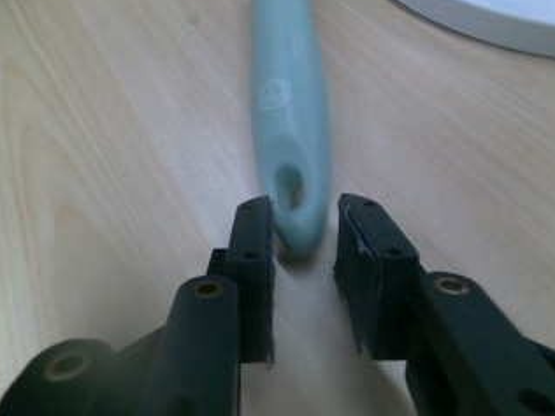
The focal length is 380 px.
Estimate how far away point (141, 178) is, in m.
0.132
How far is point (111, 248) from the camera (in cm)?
12.1
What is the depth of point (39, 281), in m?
0.117
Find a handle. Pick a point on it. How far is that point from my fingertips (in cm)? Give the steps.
Where the fingertips would meet: at (301, 227), depth: about 11.2 cm
Handle: at (288, 92), depth: about 12.3 cm
Ahead = object depth - fingertip depth = 12.3 - 11.2 = 1.1 cm
Right of the fingertips: about -0.3 cm
Down from the fingertips: about -4.3 cm
Straight-line distance = sqrt(ahead^2 + right^2 + down^2) = sqrt(1.1^2 + (-0.3)^2 + (-4.3)^2) = 4.4 cm
